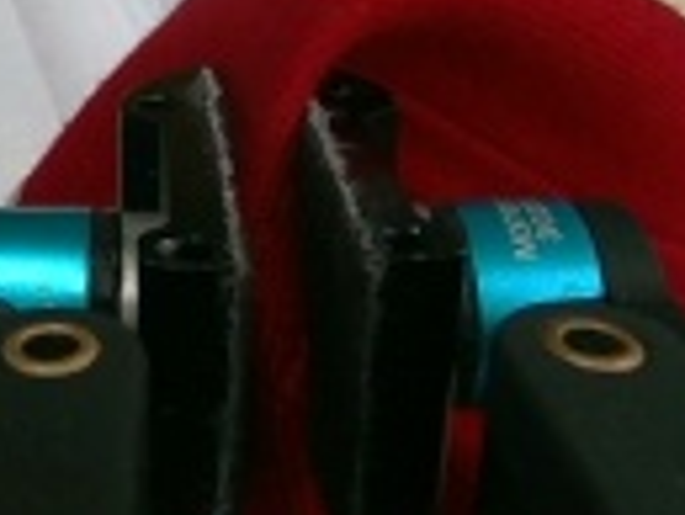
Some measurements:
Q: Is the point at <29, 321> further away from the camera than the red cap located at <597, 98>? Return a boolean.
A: False
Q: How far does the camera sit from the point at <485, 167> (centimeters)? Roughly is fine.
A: 15 centimeters
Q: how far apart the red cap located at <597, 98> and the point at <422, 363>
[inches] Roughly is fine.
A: 2 inches
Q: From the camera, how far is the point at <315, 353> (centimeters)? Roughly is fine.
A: 9 centimeters
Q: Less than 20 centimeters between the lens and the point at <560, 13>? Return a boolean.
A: True
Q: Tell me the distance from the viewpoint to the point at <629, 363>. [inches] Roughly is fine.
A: 3 inches
